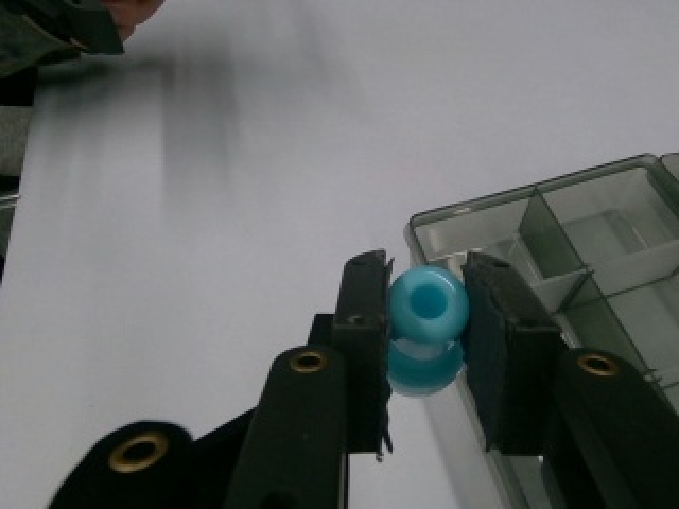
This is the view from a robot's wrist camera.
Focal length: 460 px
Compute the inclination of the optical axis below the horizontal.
~58 deg

